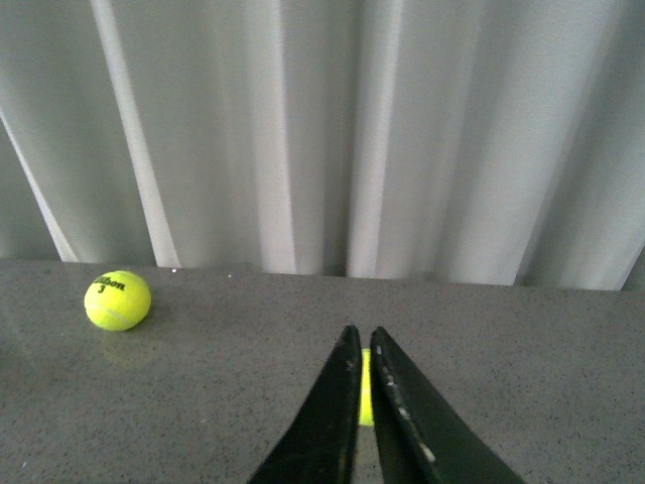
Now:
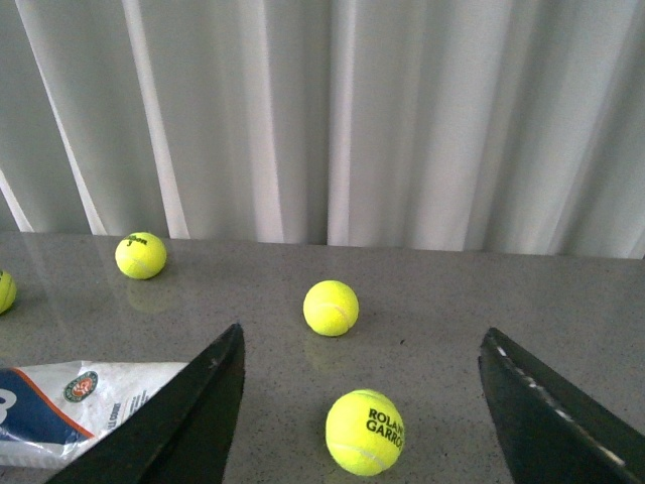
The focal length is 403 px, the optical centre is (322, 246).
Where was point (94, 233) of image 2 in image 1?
[63, 259]
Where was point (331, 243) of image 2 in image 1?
[353, 274]
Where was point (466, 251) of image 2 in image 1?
[517, 286]
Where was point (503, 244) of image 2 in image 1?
[558, 277]
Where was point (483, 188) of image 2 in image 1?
[543, 211]
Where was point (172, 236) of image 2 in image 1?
[160, 264]
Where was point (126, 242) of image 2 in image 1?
[98, 287]
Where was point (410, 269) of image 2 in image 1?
[454, 313]
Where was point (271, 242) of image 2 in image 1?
[280, 273]
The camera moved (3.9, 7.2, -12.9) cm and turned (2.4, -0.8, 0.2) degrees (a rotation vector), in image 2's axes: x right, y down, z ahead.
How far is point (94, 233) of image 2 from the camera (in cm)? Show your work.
Same point in image 1: (63, 259)
Lens distortion: small
With the camera's turn undone = (63, 259) rotated by (-2.4, 0.8, -0.2) degrees = (70, 277)
Parallax in y = 277 - 233 = 44 px
Pixels from centre = 277 - 246 = 31 px
Depth = (focal length * move down - pixels from centre * move ahead) / parallax = (403 * 7.2 - 31 * (-12.9)) / 44 = (2901.6 - (-399.9)) / 44 = 3301.5 / 44 = 75.0 cm
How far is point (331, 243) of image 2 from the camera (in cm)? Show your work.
Same point in image 1: (353, 274)
Lens distortion: small
With the camera's turn undone = (353, 274) rotated by (-2.4, 0.8, -0.2) degrees = (359, 291)
Parallax in y = 291 - 243 = 48 px
Pixels from centre = 291 - 246 = 45 px
Depth = (focal length * move down - pixels from centre * move ahead) / parallax = (403 * 7.2 - 45 * (-12.9)) / 48 = (2901.6 - (-580.5)) / 48 = 3482.1 / 48 = 72.5 cm
